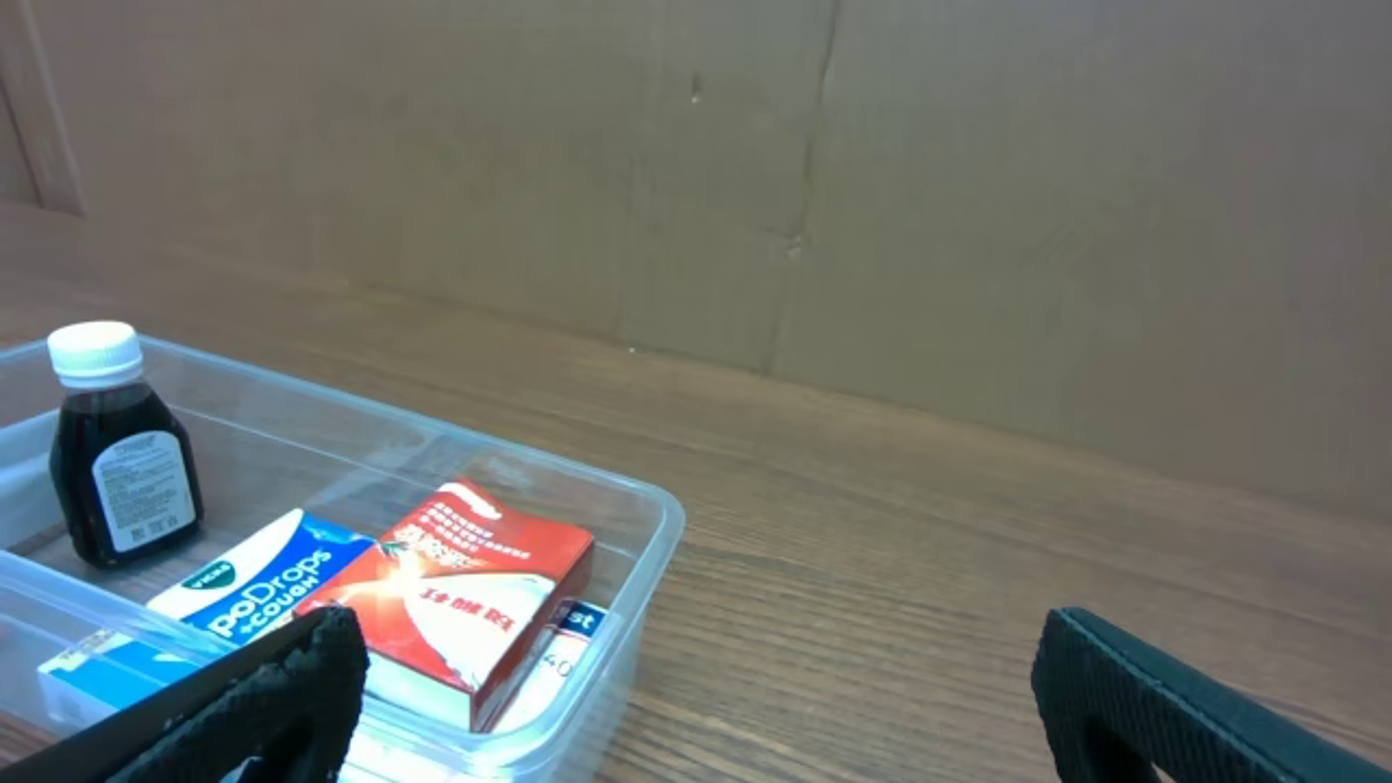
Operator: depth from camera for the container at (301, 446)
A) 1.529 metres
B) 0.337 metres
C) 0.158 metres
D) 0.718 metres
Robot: B)
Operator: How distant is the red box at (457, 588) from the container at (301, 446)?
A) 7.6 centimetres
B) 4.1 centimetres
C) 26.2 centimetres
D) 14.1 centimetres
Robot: D)
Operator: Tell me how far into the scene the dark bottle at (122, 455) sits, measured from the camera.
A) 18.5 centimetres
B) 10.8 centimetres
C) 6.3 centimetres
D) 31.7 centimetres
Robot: D)
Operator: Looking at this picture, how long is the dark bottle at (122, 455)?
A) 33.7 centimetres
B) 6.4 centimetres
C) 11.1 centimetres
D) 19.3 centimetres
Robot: C)
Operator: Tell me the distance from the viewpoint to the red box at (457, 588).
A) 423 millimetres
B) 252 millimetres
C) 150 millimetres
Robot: B)
